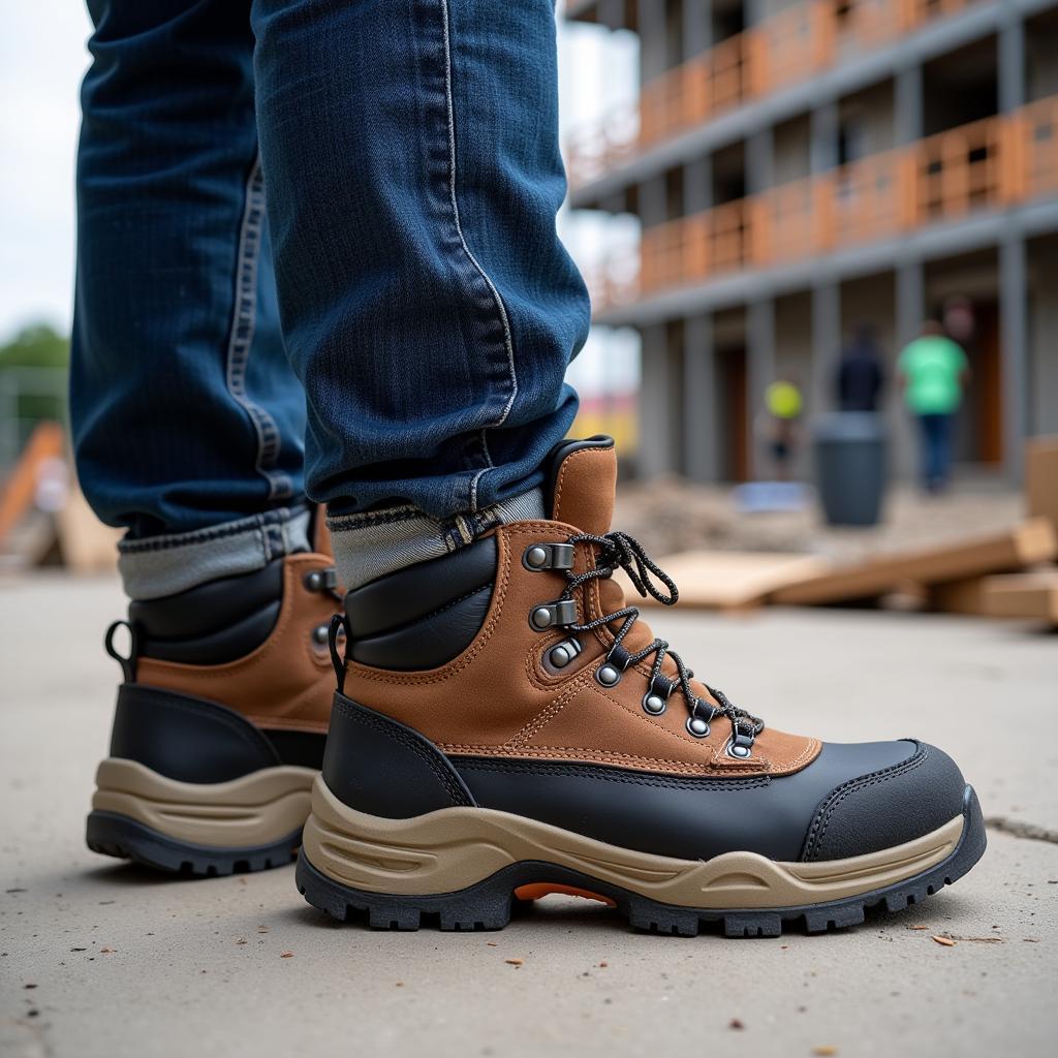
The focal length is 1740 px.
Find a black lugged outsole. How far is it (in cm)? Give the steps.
Location: (628, 902)
Endpoints: (311, 902), (972, 866)
Size in the image = √((972 - 311)² + (902 - 866)²) = 662 px
True size ≈ 29.5 cm
Distance from the camera = focal length × true size / size in the image = 1740 × 29.5 / 662 = 77.5 cm
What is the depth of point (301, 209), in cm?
77.6
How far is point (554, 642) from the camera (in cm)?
79.1
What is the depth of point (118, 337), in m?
0.911
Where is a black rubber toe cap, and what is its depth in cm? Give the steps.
Location: (888, 806)
Endpoints: (801, 854), (958, 770)
Size in the image = √((958 - 801)² + (854 - 770)²) = 178 px
True size ≈ 8.0 cm
Distance from the camera = focal length × true size / size in the image = 1740 × 8.0 / 178 = 78.2 cm
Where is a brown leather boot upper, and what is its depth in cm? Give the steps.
Location: (568, 696)
Endpoints: (348, 662), (805, 764)
Size in the image = √((805 - 348)² + (764 - 662)²) = 468 px
True size ≈ 21.2 cm
Distance from the camera = focal length × true size / size in the image = 1740 × 21.2 / 468 = 78.8 cm
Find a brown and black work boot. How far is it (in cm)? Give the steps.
Location: (593, 755)
Endpoints: (340, 681), (974, 862)
Size in the image = √((974 - 340)² + (862 - 681)²) = 659 px
True size ≈ 29.8 cm
Distance from the camera = focal length × true size / size in the image = 1740 × 29.8 / 659 = 78.7 cm
